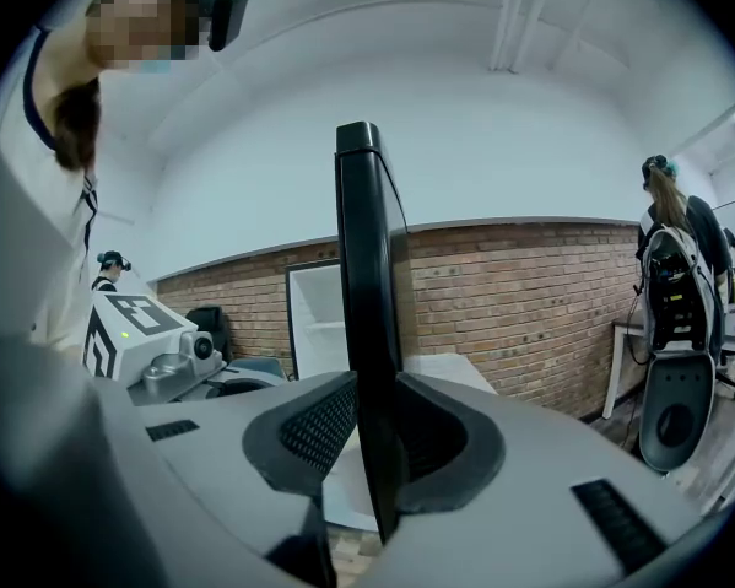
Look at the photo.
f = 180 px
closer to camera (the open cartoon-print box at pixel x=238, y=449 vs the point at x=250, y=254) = Not in this picture
